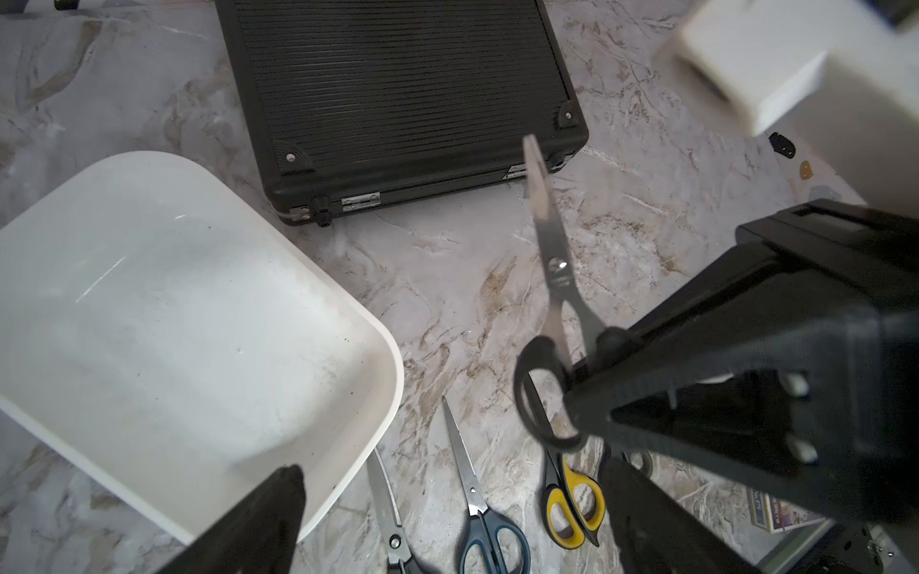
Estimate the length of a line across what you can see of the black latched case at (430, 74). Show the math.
True span ~ 28.2 cm
Opposite edges: (245, 118), (557, 44)
Span in pixels = sqrt((557 - 245)**2 + (118 - 44)**2) = 321 px
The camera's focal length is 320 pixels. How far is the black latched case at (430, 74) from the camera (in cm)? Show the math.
Distance from the camera = focal length * true span / span in pixels = 320 * 28.2 / 321 = 28.1 cm
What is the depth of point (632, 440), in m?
0.102
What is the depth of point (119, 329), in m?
0.239
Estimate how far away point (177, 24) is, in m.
0.280
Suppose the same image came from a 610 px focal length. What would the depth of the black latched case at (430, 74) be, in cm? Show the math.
Distance from the camera = focal length * true span / span in pixels = 610 * 28.2 / 321 = 53.6 cm
